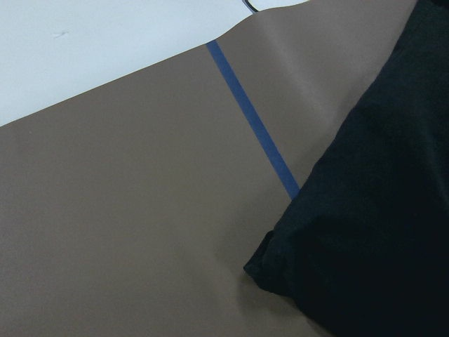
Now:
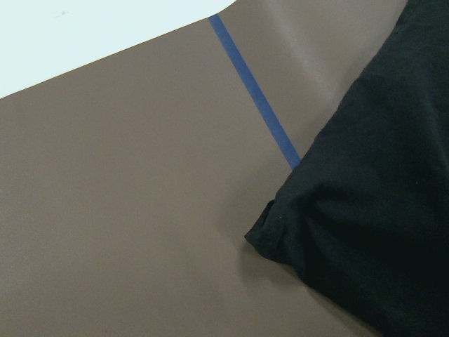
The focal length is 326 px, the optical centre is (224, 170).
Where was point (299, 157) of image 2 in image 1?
[298, 186]
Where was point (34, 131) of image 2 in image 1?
[34, 159]
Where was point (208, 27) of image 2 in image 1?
[206, 54]
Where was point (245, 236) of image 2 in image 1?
[244, 267]
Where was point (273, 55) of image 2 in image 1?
[272, 81]
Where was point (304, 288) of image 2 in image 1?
[303, 320]
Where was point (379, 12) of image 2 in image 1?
[377, 37]
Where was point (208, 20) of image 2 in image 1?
[205, 47]
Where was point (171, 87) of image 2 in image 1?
[170, 114]
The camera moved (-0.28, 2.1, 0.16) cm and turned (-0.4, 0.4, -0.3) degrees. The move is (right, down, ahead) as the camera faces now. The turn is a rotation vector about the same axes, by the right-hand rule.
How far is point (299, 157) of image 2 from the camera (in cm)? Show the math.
Same point in image 1: (298, 186)
Lens distortion: small
With the camera's turn undone = (298, 186) rotated by (0.4, -0.4, 0.3) degrees = (296, 184)
Parallax in y = 184 - 157 = 27 px
Pixels from centre = 184 - 170 = 14 px
Depth = (focal length × move down - pixels from centre × move ahead) / parallax = (326 × 2.1 - 14 × 0.16) / 27 = (684.6 - 2.24) / 27 = 682.36 / 27 = 25.3 cm
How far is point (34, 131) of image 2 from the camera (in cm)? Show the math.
Same point in image 1: (34, 159)
Lens distortion: small
With the camera's turn undone = (34, 159) rotated by (0.4, -0.4, 0.3) degrees = (31, 156)
Parallax in y = 156 - 131 = 25 px
Pixels from centre = 156 - 170 = -14 px
Depth = (focal length × move down - pixels from centre × move ahead) / parallax = (326 × 2.1 - (-14) × 0.16) / 25 = (684.6 - (-2.24)) / 25 = 686.84 / 25 = 27.5 cm
